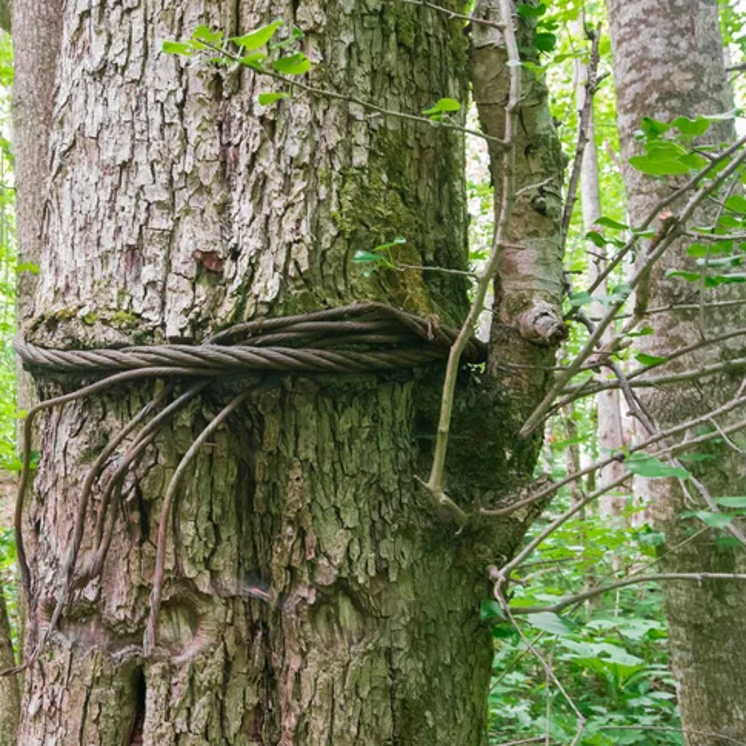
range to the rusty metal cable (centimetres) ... 74.4
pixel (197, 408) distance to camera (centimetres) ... 79.9
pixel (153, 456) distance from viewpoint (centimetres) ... 79.3
